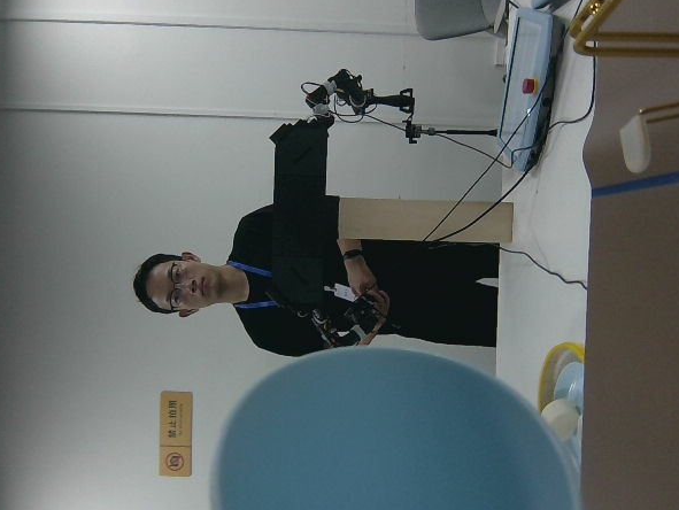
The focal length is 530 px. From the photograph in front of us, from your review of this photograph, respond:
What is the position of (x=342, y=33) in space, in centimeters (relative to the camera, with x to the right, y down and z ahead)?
(1.6, -105.5, 254.5)

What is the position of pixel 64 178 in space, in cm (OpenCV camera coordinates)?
(-129.6, -36.1, 250.8)

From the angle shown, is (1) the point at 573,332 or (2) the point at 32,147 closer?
(1) the point at 573,332

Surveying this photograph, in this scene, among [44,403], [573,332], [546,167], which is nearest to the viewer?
[573,332]

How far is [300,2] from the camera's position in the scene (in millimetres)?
2539

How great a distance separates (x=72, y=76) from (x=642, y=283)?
267.9 centimetres

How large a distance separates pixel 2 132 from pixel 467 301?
2277 mm

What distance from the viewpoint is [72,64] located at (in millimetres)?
2511

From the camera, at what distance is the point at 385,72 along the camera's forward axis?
8.373 ft

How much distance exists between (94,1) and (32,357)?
170.8 centimetres

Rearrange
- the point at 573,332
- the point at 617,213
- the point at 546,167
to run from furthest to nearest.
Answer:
the point at 546,167
the point at 573,332
the point at 617,213

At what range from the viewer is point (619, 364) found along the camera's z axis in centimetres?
54.2

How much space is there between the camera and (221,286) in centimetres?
161.0

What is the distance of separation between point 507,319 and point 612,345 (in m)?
0.69

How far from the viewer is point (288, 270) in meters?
1.22

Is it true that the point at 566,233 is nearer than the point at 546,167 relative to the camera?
Yes

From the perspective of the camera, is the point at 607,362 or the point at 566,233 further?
the point at 566,233

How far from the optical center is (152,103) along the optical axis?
2.52m

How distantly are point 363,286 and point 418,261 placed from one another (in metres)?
0.20

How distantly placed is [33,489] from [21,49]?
2.08 metres

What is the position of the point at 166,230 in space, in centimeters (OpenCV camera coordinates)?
(-82.0, -11.7, 251.8)

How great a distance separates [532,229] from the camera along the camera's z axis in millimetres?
1097

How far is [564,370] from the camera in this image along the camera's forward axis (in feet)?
2.66
